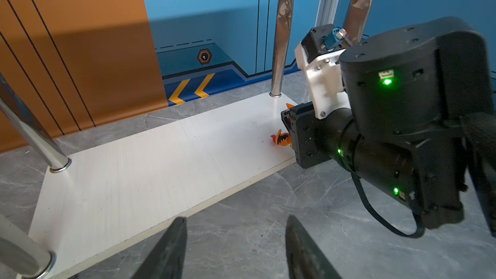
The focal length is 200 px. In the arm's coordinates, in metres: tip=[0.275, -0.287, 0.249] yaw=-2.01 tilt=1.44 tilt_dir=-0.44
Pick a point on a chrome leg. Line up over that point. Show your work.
Chrome leg: pixel (285, 21)
Going straight down, the gripper lands: below the picture
Gap right in the picture ≈ 0.108 m
Gap up in the picture ≈ 0.398 m
Picture right, in the arm's axes = (cos(yaw), sin(yaw)) = (cos(-2.01), sin(-2.01)) = (-0.425, -0.905)
Picture up, in the arm's axes = (-sin(yaw), cos(yaw)) = (0.905, -0.425)
Move = gap right * picture right + gap up * picture up = 0.108 * (-0.425, -0.905) + 0.398 * (0.905, -0.425) = (0.314, -0.267) m
New position = tip + move = (0.275, -0.287) + (0.314, -0.267) = (0.589, -0.554) m
Distance to move = sqrt(0.314^2 + (-0.267)^2) = 0.412 m
Lined up before moving (within 0.02 m)? 0.412 >= 0.02, so no
